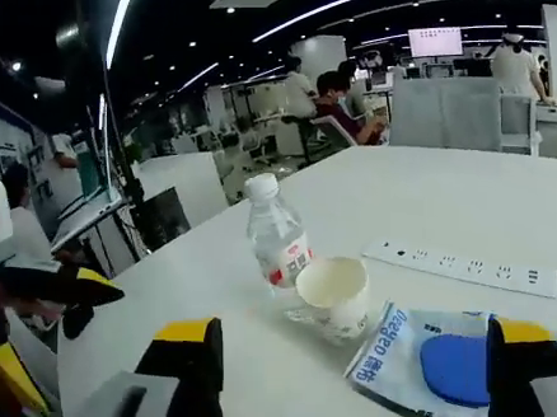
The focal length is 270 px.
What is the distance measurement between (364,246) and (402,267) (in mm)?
88

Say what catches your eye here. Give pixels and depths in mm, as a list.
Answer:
- cup [332, 293]: 251 mm
- white power strip [464, 266]: 299 mm
- packet [453, 366]: 175 mm
- bottle [275, 243]: 284 mm

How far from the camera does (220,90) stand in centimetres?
525.9

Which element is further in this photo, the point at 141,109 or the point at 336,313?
the point at 141,109

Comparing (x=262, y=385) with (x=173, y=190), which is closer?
(x=262, y=385)

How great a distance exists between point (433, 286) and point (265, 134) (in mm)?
4721

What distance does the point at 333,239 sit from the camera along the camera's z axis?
0.472 m

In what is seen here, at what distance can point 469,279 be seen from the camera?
27.6 cm

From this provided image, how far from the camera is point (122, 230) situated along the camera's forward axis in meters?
1.454

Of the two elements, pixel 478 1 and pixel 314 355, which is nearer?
pixel 314 355

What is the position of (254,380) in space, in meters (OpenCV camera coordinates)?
(-0.038, 0.189, 0.256)

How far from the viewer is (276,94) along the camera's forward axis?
511.5 cm

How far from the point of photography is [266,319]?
13.41 inches

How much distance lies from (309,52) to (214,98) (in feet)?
7.019

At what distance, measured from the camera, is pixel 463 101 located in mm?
807

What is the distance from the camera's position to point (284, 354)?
0.280 metres

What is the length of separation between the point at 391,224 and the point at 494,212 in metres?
0.204

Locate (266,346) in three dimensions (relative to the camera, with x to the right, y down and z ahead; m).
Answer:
(-0.023, 0.166, 0.299)
